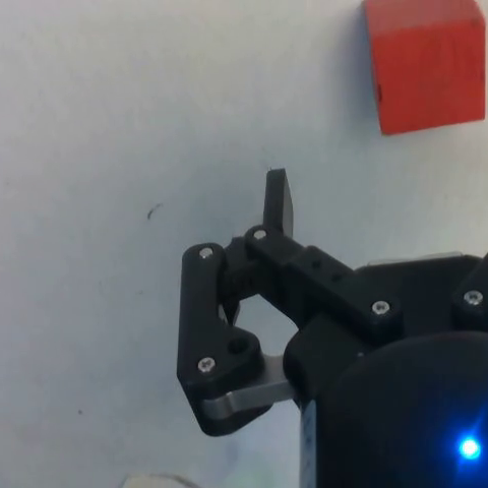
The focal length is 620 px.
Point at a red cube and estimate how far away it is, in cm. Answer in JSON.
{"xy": [427, 63], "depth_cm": 27.3}
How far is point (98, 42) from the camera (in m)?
0.32
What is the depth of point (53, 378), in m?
0.48
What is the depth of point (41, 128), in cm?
34.9
